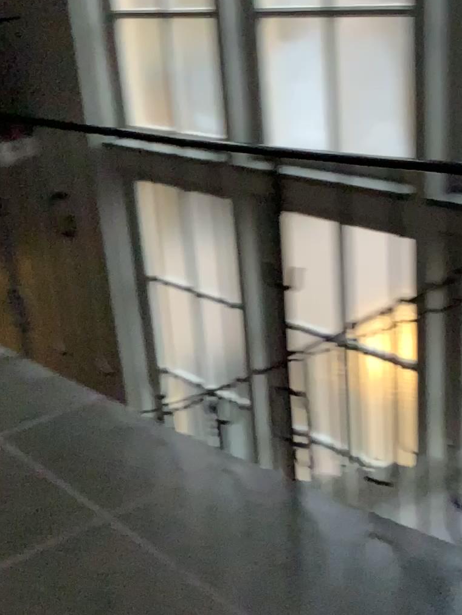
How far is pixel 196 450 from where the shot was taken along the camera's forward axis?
2840 mm

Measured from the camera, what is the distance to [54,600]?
2203mm

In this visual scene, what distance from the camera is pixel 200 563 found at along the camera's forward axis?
7.54 ft

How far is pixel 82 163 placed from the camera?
299 cm

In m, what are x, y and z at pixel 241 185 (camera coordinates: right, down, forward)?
(0.03, -0.31, 2.46)

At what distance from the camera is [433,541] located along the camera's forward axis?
2337 millimetres

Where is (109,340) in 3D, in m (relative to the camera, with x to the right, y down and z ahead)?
(-0.39, 0.11, 3.10)

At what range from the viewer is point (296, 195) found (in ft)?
7.83

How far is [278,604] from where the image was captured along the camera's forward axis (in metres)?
2.12

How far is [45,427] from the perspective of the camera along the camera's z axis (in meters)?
3.05

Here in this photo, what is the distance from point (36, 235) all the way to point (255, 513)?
138cm

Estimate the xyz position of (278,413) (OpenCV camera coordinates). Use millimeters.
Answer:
(126, 283, 2586)

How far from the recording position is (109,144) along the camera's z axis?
281cm
